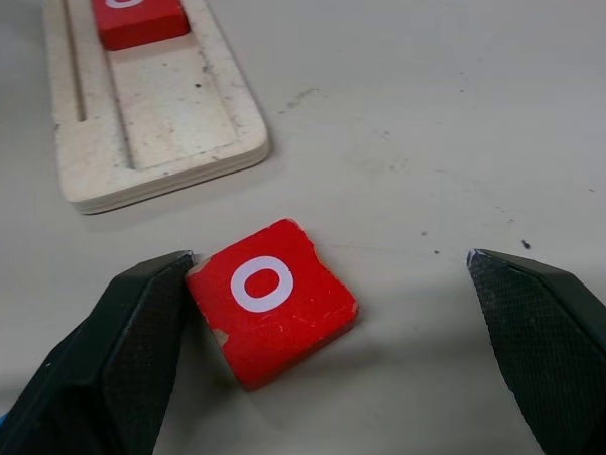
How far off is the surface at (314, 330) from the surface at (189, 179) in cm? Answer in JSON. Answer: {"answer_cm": 5.5}
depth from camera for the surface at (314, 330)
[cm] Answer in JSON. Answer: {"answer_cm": 8.2}
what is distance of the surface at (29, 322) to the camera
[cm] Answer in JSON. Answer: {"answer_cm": 9.2}
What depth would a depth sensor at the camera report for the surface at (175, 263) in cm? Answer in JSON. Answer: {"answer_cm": 8.8}
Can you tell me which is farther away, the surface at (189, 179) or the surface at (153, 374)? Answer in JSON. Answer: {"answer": "surface at (189, 179)"}
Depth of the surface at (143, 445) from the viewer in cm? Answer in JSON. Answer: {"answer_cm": 6.9}
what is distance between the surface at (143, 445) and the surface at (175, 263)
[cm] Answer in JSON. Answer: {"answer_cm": 3.6}
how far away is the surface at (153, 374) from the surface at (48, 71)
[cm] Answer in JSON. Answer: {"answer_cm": 12.3}
